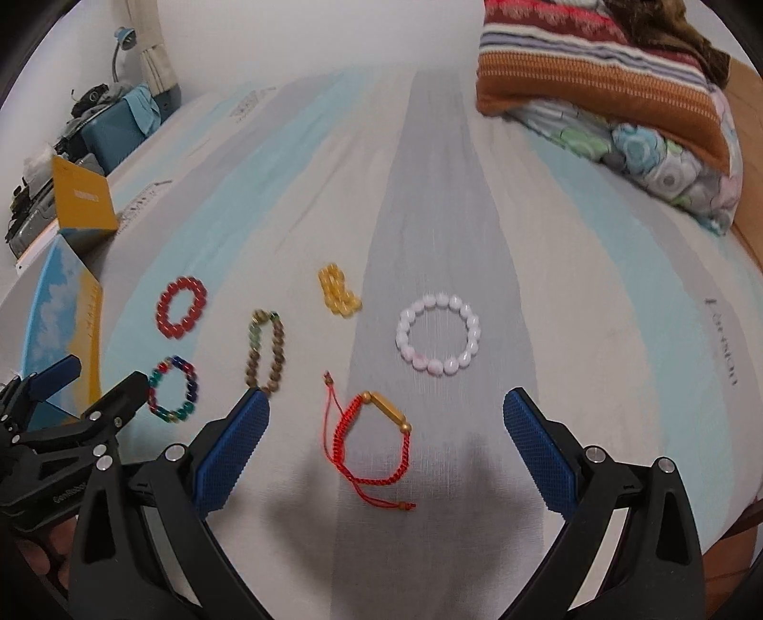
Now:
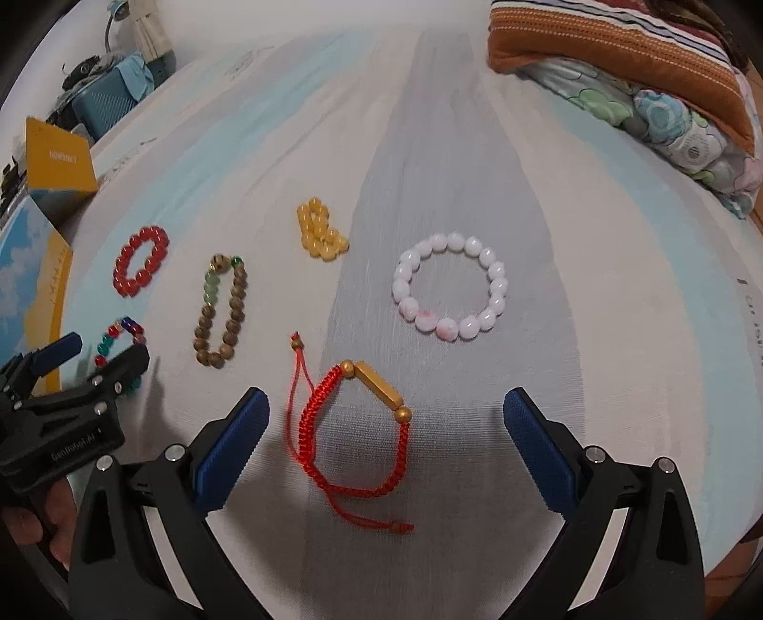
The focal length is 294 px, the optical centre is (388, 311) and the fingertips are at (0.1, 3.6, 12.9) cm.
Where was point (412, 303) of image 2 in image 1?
[409, 349]
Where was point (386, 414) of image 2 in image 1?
[394, 428]
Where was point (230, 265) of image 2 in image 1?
[268, 319]
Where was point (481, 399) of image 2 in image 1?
[461, 416]
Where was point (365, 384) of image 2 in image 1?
[379, 407]
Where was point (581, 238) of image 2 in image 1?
[546, 287]
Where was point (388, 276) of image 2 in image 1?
[392, 329]
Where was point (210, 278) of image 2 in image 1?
[253, 328]
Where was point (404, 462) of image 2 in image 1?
[407, 459]
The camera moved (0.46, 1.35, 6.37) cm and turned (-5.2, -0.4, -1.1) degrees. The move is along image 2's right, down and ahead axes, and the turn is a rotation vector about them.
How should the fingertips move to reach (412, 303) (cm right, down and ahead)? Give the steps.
Same point in image 1: (409, 349)
Lens distortion: small
With the camera's turn undone = (409, 349) rotated by (5.2, 0.4, 1.1) degrees = (410, 323)
Parallax in y = 323 - 303 = 20 px
Pixels from centre = 323 - 311 = 12 px
Depth = (focal length * move down - pixels from centre * move ahead) / parallax = (294 * 1.35 - 12 * 6.37) / 20 = (396.9 - 76.44) / 20 = 320.46 / 20 = 16.0 cm
Right of the camera = (x - centre x) * depth / focal length = (412 - 388) * 16.0 / 294 = 1.3 cm
Down from the camera = (y - centre y) * depth / focal length = (303 - 311) * 16.0 / 294 = -0.4 cm
From the fingertips = (right, down, depth) - fingertips = (1.3, -0.4, 16.0) - (0.1, 3.6, 12.9) = (1.2, -4.0, 3.1) cm
If I closed now, would that point be between the fingertips? no
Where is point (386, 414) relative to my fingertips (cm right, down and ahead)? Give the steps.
Same point in image 1: (394, 428)
Lens distortion: too large to triangulate
Depth: about 13.5 cm
Right of the camera: about -0.1 cm
Down from the camera: about 4.9 cm
From the fingertips = (right, down, depth) - fingertips = (-0.1, 4.9, 13.5) - (0.1, 3.6, 12.9) = (-0.2, 1.3, 0.6) cm
If I closed now, would that point be between the fingertips? maybe
